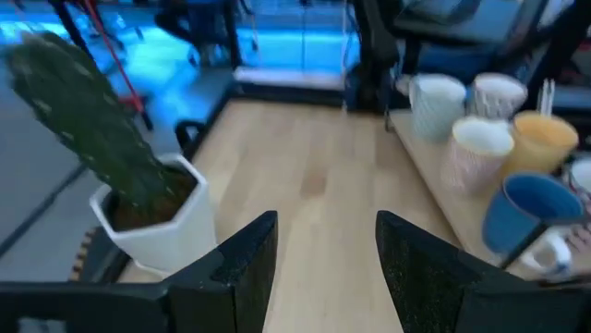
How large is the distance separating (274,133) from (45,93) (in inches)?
19.39

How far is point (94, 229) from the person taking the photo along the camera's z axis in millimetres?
1544

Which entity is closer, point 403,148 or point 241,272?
point 241,272

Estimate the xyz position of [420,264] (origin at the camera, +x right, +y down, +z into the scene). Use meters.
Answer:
(0.030, 0.023, 0.073)

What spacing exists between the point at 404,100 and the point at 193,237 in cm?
59.9

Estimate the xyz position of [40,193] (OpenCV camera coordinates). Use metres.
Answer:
(-1.542, 0.145, 1.771)

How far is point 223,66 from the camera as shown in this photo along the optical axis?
2936 millimetres

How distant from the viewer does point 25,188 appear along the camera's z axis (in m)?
1.805

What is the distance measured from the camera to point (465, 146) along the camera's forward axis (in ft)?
1.468

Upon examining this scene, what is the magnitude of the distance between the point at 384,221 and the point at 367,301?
369 millimetres

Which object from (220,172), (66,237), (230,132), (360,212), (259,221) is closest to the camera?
(259,221)

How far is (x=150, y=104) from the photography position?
2.490 meters

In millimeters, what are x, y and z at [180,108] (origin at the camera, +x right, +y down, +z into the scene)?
(-951, -492, 2419)

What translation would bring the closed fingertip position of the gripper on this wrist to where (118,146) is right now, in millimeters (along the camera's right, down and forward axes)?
(-195, -43, 196)

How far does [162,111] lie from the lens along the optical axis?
2402 millimetres

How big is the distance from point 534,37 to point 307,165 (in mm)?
532

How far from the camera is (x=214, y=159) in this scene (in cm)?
64.8

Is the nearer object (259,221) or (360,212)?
(259,221)

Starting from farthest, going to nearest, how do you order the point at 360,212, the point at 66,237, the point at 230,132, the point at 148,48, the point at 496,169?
the point at 148,48, the point at 66,237, the point at 230,132, the point at 360,212, the point at 496,169

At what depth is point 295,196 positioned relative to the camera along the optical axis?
1.849ft

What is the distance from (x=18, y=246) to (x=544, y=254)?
6.837ft

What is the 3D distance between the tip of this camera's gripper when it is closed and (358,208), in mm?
445

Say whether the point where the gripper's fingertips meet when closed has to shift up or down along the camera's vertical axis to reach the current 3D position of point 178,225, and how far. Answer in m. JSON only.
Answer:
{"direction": "down", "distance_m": 0.049}

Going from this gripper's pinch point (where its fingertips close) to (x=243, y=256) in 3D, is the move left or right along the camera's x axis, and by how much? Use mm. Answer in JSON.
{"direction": "left", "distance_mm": 23}

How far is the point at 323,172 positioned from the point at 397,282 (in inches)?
20.68

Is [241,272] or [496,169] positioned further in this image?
[496,169]

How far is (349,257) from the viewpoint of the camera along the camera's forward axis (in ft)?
1.536
